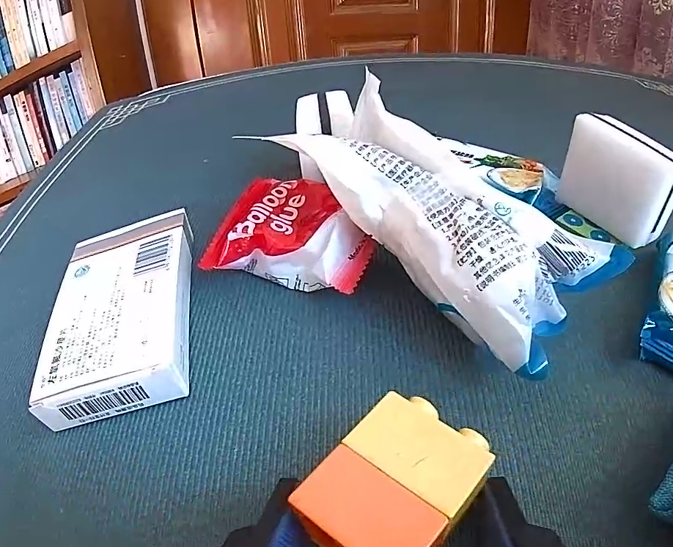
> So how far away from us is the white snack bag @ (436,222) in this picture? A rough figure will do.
Depth: 6 inches.
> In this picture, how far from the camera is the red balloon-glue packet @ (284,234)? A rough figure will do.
About 7 inches.
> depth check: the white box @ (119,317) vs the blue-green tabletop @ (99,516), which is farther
My answer is the white box.
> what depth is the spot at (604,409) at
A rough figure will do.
Depth: 5 inches.
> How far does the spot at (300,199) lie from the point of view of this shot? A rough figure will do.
It's 8 inches away.
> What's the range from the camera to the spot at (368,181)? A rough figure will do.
6 inches from the camera.
